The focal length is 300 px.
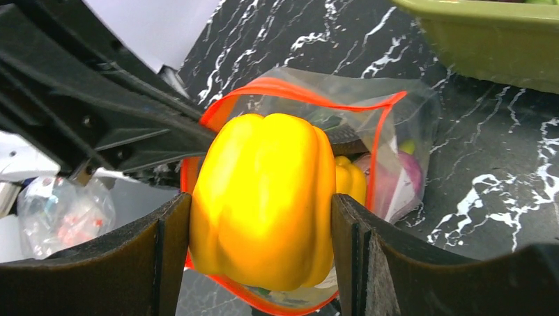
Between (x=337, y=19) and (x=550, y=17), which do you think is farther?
(x=337, y=19)

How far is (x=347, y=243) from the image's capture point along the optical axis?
11.0cm

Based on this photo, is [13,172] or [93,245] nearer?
[93,245]

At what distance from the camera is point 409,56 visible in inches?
14.43

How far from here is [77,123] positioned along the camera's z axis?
0.167m

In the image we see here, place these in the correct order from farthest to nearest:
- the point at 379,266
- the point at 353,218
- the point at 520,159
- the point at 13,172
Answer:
the point at 13,172 > the point at 520,159 > the point at 353,218 > the point at 379,266

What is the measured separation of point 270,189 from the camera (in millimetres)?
125

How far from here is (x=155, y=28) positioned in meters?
0.621

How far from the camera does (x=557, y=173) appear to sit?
26.7 cm

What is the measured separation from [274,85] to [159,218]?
0.293 feet

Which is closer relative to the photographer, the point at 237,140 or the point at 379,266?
the point at 379,266

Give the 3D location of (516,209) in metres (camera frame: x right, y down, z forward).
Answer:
(0.223, 0.048, 0.279)

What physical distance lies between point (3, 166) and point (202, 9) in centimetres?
44.9

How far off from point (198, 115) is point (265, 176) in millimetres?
71

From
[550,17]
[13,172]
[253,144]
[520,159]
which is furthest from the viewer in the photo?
[13,172]

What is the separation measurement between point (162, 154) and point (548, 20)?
228 millimetres

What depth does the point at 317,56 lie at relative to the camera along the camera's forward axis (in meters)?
0.448

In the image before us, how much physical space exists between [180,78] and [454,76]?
0.526 meters

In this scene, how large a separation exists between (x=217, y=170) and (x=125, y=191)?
2.211ft

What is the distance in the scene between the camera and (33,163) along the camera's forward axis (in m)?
0.408

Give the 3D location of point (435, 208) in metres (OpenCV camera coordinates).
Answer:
(0.167, 0.054, 0.320)

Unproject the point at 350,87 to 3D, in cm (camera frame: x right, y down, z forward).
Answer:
(9.3, -9.3, 39.9)

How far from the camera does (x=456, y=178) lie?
0.314m
